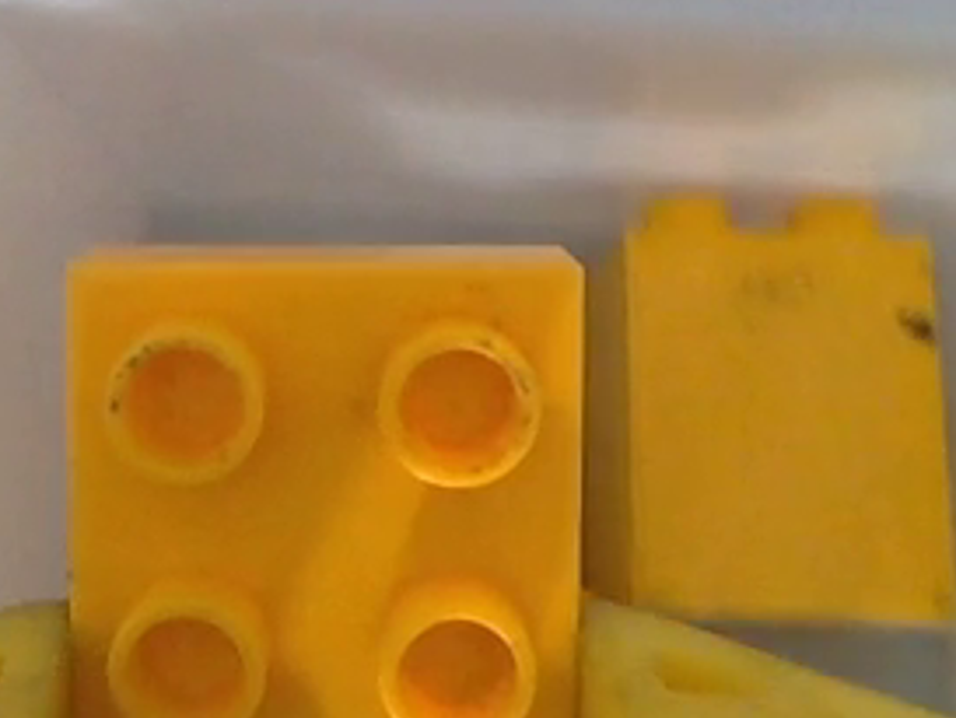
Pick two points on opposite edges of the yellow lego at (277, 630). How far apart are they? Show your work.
Physical span: about 3.1 cm
Endpoints: (71, 630), (579, 630)
Span in pixels = 579 - 71 = 508 px
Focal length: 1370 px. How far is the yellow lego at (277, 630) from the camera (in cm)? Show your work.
Depth = focal length * physical span / span in pixels = 1370 * 3.1 / 508 = 8.4 cm
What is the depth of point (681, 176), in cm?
14.0
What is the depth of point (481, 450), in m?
0.08
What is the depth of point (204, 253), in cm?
8.9
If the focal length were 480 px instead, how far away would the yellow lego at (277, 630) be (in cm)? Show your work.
Depth = focal length * physical span / span in pixels = 480 * 3.1 / 508 = 2.9 cm
